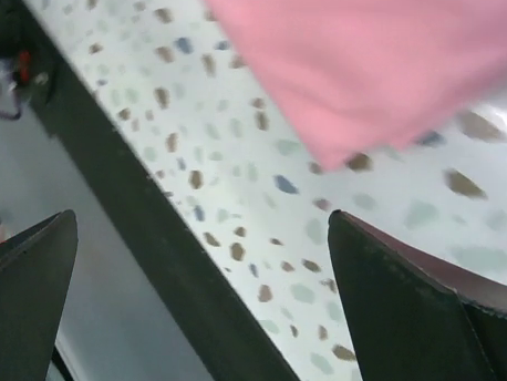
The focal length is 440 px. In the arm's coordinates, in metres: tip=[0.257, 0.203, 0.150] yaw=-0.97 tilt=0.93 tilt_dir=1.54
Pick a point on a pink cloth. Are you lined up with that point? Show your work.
Pink cloth: at (375, 10)
Where the gripper would land if lowered vertically: (380, 139)
Error right in the image ≈ -0.011 m
Error up in the image ≈ 0.064 m
Image right, in the arm's axes = (cos(yaw), sin(yaw)) = (cos(-0.97), sin(-0.97)) = (0.565, -0.825)
Image up, in the arm's axes = (-sin(yaw), cos(yaw)) = (0.825, 0.565)
Move = error right × image right + error up × image up = -0.011 × (0.565, -0.825) + 0.064 × (0.825, 0.565) = (0.047, 0.045) m
Target = tip + move = (0.257, 0.203) + (0.047, 0.045) = (0.304, 0.248) m
Distance to move = √(0.047² + 0.045²) = 0.065 m
Lined up (within 0.02 m)? 0.065 ≥ 0.02, so no
